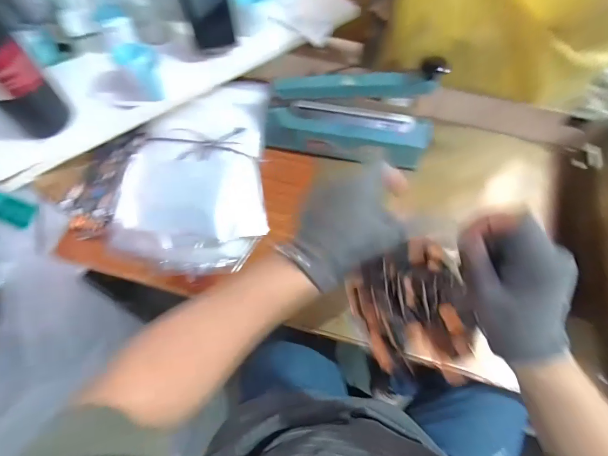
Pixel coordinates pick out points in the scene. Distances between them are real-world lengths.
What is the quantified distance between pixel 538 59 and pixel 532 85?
62mm

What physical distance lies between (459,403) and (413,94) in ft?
1.648

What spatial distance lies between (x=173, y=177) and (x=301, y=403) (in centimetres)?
40.2

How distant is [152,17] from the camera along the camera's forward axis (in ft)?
1.937

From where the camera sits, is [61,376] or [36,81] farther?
[36,81]

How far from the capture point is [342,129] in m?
0.599

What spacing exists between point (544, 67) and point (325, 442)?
66.2cm

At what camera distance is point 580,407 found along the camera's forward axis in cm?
24.1

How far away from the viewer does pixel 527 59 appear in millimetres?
546

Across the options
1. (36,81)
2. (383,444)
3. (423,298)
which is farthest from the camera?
(36,81)

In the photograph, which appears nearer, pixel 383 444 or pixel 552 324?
pixel 552 324

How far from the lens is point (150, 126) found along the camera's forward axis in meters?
0.589

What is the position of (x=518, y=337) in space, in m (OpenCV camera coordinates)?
(0.161, 0.083, 0.243)

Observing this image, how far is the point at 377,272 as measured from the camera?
0.814 feet

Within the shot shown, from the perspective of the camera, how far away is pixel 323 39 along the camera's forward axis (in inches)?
24.47

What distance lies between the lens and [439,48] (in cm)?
61.8

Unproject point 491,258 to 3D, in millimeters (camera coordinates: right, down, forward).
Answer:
(151, 25, 263)

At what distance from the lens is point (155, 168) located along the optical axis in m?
0.525

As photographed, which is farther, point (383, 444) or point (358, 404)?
point (358, 404)

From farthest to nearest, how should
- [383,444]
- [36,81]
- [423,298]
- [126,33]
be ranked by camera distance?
[126,33] > [36,81] > [383,444] > [423,298]

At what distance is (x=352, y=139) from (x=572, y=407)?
48.9 cm

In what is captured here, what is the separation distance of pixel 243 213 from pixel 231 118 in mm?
192

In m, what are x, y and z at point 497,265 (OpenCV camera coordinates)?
(0.152, 0.030, 0.256)
